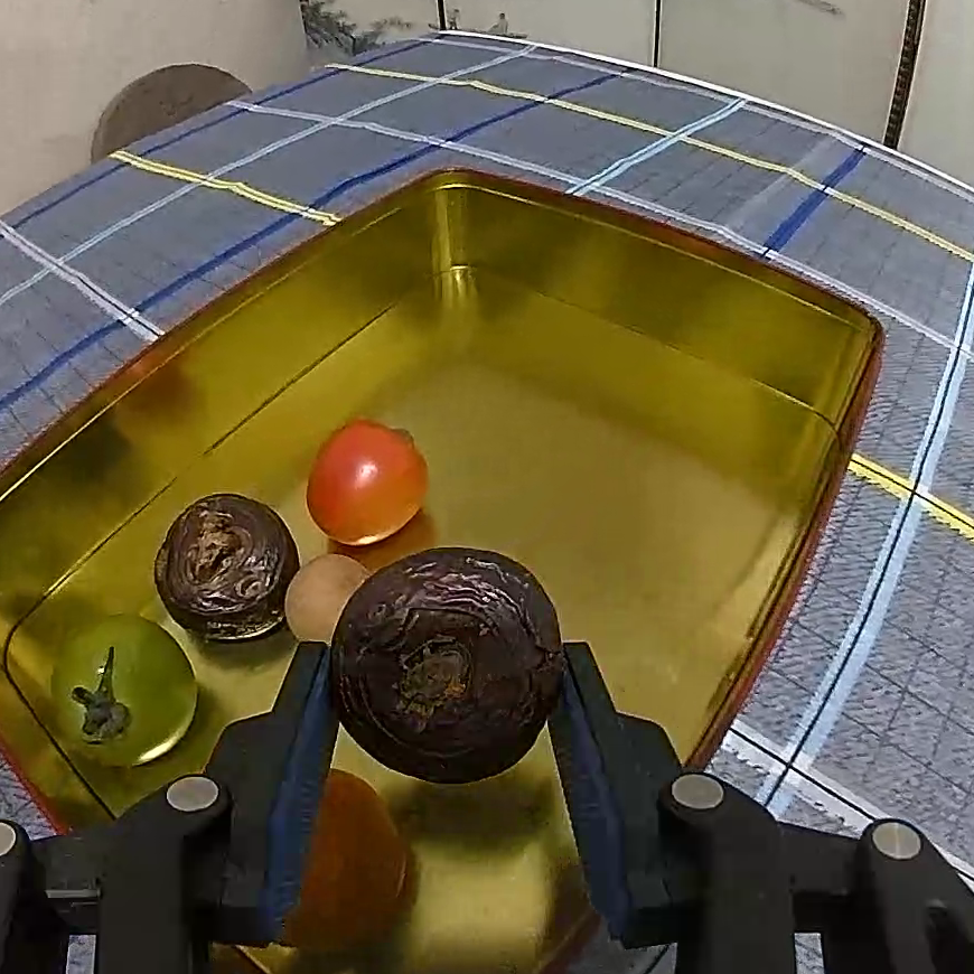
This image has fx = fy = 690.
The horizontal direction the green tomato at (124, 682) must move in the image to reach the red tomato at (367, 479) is right.
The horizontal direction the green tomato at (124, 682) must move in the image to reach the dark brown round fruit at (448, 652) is right.
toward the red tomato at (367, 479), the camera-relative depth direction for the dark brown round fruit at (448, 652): farther
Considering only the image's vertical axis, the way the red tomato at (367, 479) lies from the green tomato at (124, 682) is up.
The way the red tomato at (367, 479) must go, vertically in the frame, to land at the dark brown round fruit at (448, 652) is down.
